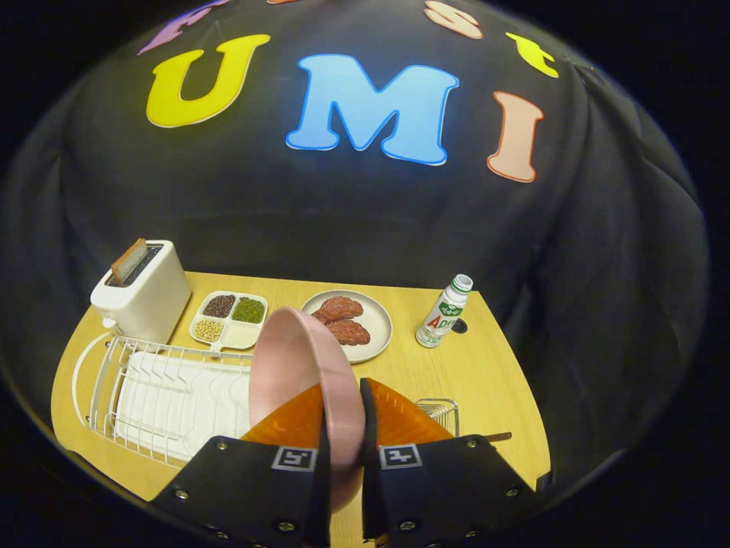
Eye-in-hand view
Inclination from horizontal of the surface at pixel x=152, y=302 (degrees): 86
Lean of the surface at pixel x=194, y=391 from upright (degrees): 89
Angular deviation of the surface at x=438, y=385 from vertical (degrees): 90
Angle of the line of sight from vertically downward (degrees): 54
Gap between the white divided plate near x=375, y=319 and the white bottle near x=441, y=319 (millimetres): 52
